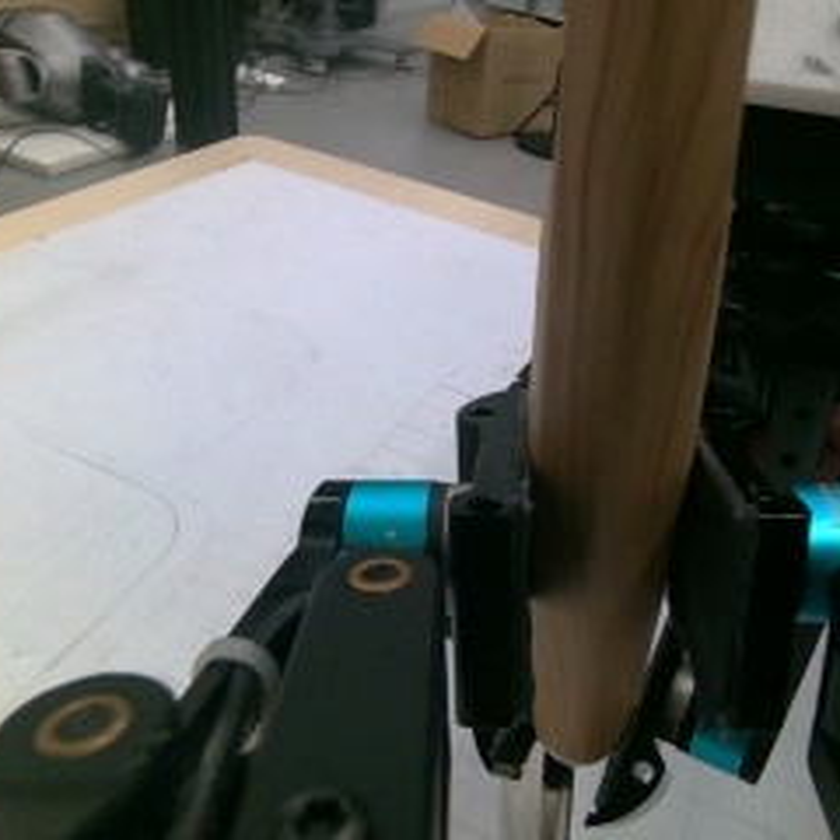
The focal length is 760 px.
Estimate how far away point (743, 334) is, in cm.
15.7
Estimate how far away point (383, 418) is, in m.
0.364
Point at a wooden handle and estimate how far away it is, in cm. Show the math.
Location: (628, 351)
Edges: (533, 366), (703, 386)
Apparent size = sqrt((703 - 533)^2 + (386 - 366)^2) = 171 px
Physical size: about 1.9 cm
Distance = focal length * physical size / apparent size = 760 * 1.9 / 171 = 8.4 cm
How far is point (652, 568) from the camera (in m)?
0.092
